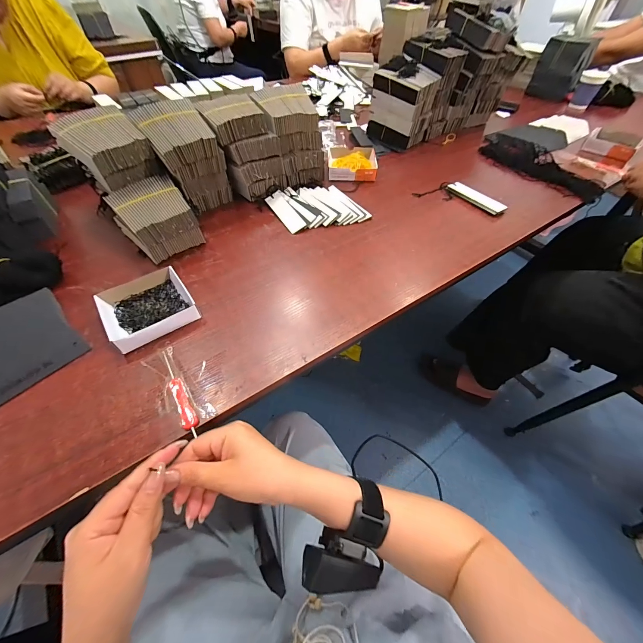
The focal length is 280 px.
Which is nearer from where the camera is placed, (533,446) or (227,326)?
(227,326)

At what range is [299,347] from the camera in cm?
35.8

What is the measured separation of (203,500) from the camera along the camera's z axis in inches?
9.43

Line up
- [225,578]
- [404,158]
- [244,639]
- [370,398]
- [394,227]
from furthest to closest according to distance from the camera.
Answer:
[370,398] → [404,158] → [394,227] → [225,578] → [244,639]

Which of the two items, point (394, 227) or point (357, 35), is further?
point (357, 35)

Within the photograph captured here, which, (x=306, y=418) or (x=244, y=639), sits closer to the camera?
(x=244, y=639)

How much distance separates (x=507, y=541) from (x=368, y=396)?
22.68 inches

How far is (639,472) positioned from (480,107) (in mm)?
1282

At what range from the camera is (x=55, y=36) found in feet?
3.189

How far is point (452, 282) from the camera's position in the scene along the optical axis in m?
0.441

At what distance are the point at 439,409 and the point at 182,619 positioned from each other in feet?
3.029

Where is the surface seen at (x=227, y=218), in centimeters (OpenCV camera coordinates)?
(-18.8, -20.5, 55.3)

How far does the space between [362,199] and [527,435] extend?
0.980m

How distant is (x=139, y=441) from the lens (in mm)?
285

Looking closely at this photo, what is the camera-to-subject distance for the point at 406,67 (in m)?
0.664

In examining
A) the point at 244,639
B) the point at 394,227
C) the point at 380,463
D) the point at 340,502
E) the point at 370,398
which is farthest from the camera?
the point at 370,398

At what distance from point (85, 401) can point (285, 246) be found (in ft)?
1.152

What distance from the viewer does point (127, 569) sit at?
0.186 m

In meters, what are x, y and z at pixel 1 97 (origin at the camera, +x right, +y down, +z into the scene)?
(-1.048, -0.736, 0.908)

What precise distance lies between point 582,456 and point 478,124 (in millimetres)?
1138

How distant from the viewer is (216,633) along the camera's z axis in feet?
1.092

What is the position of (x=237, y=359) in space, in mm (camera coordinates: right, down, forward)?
(-106, 48, 349)

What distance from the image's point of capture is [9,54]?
93.8cm
